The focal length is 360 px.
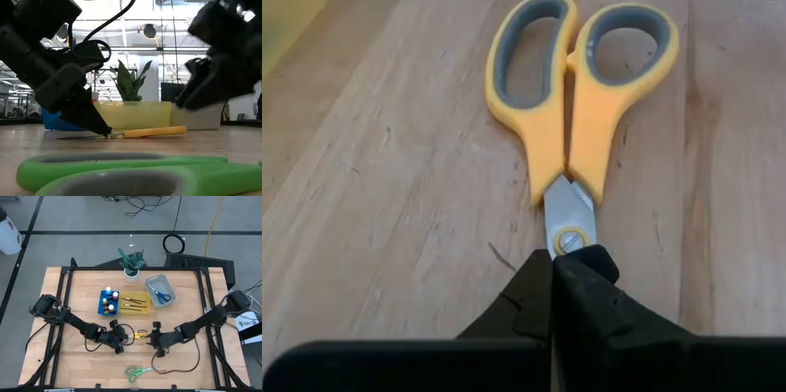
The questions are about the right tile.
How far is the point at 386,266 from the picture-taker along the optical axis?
0.380 ft

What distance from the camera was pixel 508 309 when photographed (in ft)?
0.223

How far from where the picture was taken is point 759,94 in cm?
13.7

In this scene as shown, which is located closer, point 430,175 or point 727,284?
point 727,284

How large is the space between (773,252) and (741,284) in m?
0.016

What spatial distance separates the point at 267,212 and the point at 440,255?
0.067 m

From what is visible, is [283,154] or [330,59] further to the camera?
[330,59]

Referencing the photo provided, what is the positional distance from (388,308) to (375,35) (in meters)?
0.124

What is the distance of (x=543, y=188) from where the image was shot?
0.119 metres

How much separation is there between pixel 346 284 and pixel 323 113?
0.243 ft

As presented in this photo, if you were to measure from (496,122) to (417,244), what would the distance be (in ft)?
0.182

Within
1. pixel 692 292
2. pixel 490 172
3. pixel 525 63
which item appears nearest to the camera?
pixel 692 292

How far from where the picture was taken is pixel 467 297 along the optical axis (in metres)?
0.109

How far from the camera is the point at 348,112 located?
14.4 centimetres

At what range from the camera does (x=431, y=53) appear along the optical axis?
157 mm

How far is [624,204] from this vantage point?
0.400 feet

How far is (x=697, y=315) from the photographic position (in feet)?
0.338

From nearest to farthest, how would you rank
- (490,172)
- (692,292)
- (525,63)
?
(692,292), (490,172), (525,63)

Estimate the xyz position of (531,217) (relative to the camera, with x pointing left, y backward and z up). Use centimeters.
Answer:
(-0.2, -12.1, -0.7)

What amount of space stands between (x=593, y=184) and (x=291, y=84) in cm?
13.5

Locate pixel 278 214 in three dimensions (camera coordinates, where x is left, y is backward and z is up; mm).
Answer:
(88, -125, -7)

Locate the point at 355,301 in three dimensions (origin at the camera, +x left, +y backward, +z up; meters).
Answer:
(0.053, -0.111, -0.033)

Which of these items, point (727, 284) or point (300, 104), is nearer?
point (727, 284)
